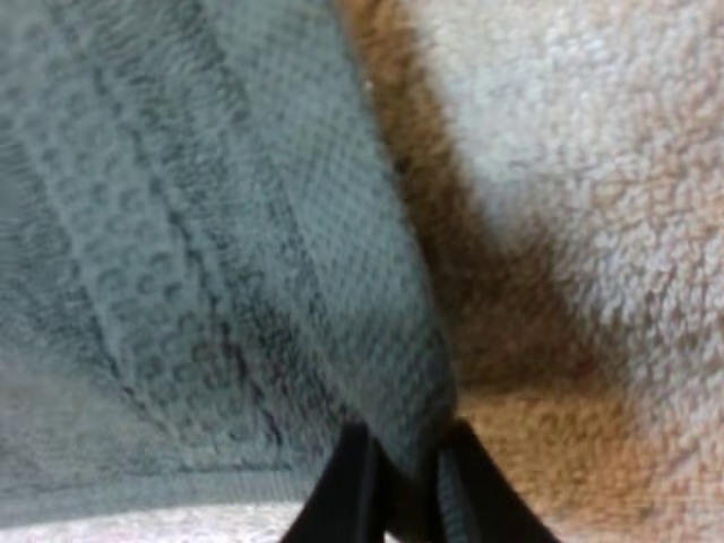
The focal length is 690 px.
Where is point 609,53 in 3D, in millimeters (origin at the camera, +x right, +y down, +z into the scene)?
(32, -31, 93)

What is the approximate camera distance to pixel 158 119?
0.385ft

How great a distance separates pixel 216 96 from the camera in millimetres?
113

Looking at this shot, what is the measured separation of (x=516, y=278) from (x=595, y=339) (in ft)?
0.052

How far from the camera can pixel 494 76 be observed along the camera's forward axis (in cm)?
9.8

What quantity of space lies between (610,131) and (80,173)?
0.090 m

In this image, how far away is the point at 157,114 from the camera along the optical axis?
0.117 m

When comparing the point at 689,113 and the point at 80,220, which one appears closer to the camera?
the point at 689,113

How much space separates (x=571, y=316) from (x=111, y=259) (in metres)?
0.083

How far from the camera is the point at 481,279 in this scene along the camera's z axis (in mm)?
110

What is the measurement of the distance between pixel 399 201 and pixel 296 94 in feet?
0.076

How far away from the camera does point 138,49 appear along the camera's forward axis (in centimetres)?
11.4

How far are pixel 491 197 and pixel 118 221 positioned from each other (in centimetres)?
6.8

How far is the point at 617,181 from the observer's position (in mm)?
99

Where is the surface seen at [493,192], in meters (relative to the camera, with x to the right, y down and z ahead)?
(0.019, -0.014, 0.104)

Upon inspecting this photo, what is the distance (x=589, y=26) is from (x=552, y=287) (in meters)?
0.038

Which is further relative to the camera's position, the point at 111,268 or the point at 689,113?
the point at 111,268

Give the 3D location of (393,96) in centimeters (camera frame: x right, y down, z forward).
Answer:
(0.3, -2.8, 10.3)

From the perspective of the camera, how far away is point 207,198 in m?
0.120

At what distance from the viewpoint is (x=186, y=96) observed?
11.5cm
